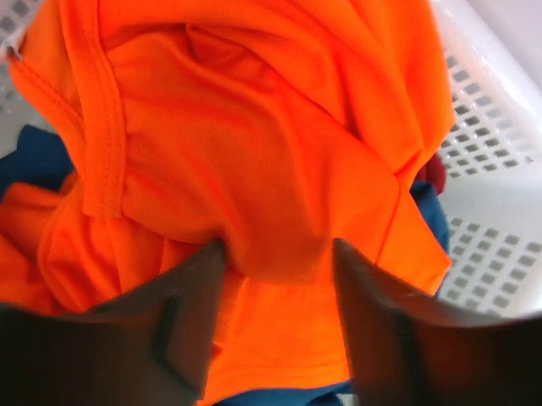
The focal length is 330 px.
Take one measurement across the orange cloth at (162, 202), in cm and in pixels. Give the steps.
Actual size ≈ 19.7 cm
Opposite edges: (5, 202), (412, 202)
Size in pixels = 412 − 5 = 407 px
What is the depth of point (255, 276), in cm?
13.7
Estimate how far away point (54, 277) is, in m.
0.144
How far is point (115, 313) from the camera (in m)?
0.067
